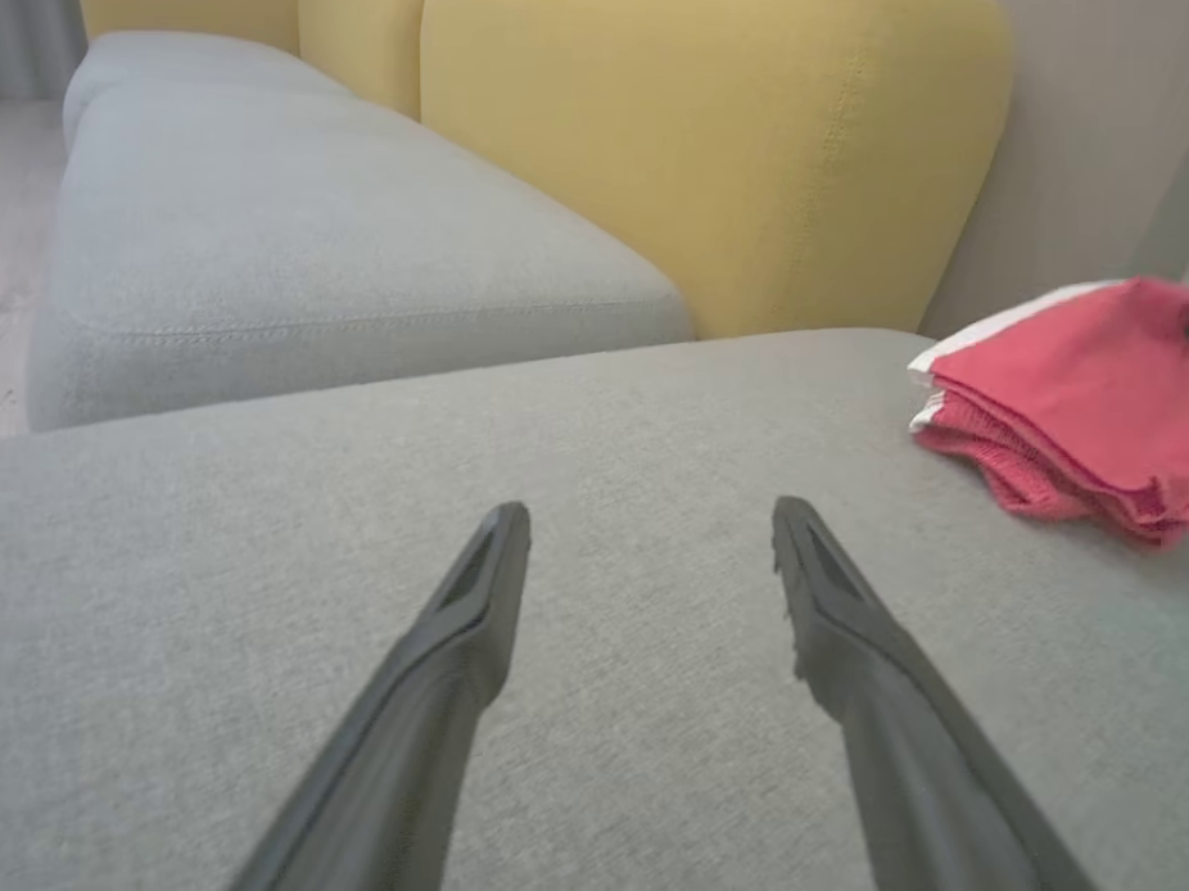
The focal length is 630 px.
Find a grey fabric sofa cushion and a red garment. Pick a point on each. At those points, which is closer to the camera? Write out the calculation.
Grey fabric sofa cushion: at (130, 589), depth ≈ 18.2 cm
Red garment: at (1124, 423), depth ≈ 30.3 cm
Comparison: 18.2 < 30.3
Closer: grey fabric sofa cushion
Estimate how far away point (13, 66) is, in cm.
236.4
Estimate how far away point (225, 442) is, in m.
0.261
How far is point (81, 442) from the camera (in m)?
0.250
